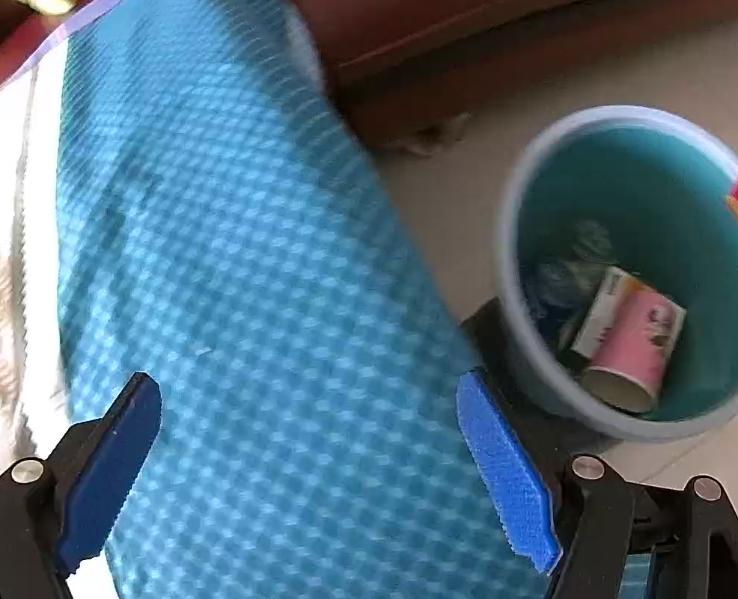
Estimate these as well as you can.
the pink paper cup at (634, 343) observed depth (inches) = 12.9
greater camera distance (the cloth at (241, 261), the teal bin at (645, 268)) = teal bin
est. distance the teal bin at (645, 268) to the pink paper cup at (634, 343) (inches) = 5.1
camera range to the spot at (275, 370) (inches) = 8.6
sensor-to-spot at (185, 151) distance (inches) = 10.8
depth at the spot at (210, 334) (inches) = 9.0
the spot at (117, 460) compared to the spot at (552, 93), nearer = spot at (117, 460)
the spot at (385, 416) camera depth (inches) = 7.9
